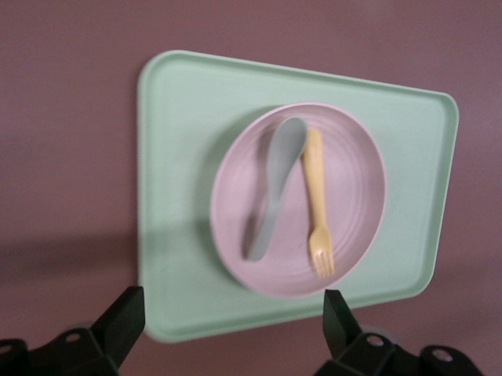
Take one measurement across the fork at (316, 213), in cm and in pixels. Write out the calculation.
Actual size ~ 16.1 cm
Edge pixels: (309, 129), (323, 277)
Apparent size = sqrt((323 - 309)**2 + (277 - 129)**2) = 149 px
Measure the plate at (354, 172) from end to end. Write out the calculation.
Actual size ~ 19.5 cm
Edge pixels: (298, 103), (298, 296)
Apparent size = 296 - 103 = 193 px
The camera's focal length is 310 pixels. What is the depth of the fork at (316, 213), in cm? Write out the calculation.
Distance from the camera = focal length * actual size / apparent size = 310 * 16.1 / 149 = 33.5 cm
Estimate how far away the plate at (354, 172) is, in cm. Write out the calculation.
Distance from the camera = focal length * actual size / apparent size = 310 * 19.5 / 193 = 31.3 cm
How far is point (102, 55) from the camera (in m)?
0.238
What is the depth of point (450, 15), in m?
0.358
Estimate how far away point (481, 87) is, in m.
0.399
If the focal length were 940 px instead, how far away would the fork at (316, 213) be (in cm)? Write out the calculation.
Distance from the camera = focal length * actual size / apparent size = 940 * 16.1 / 149 = 101.6 cm
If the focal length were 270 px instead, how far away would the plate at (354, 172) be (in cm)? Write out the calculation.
Distance from the camera = focal length * actual size / apparent size = 270 * 19.5 / 193 = 27.3 cm
